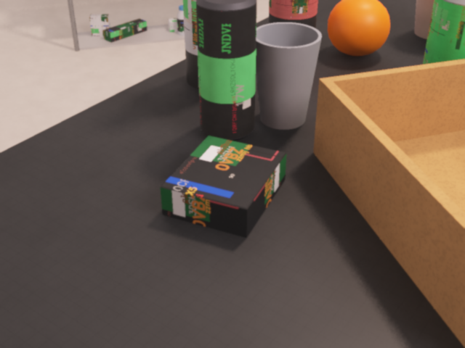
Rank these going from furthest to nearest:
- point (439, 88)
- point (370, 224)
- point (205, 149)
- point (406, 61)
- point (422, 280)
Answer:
point (406, 61) → point (439, 88) → point (205, 149) → point (370, 224) → point (422, 280)

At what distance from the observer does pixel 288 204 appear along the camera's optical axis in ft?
1.717

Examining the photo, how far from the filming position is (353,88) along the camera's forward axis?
55.4 cm

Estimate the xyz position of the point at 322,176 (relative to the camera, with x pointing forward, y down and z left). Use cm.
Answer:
(55.7, 0.2, -7.9)

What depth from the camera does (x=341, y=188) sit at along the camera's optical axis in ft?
1.774

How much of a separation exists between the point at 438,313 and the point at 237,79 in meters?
0.266

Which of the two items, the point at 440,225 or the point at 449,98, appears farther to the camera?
the point at 449,98

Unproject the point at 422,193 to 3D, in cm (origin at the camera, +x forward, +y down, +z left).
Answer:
(41.6, 1.3, -12.4)

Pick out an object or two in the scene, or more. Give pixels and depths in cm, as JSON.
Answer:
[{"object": "can", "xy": [227, 67], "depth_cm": 56.0}]

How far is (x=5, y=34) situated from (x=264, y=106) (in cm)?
229.7

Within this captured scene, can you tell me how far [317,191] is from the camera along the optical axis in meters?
0.539

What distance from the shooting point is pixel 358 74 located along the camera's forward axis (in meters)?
0.556

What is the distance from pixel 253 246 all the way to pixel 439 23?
0.296 meters

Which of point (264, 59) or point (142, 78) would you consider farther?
point (142, 78)

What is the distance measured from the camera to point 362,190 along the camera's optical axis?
0.503 m

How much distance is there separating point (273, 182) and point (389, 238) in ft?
0.341

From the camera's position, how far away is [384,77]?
0.557 meters

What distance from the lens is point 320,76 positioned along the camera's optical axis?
729mm
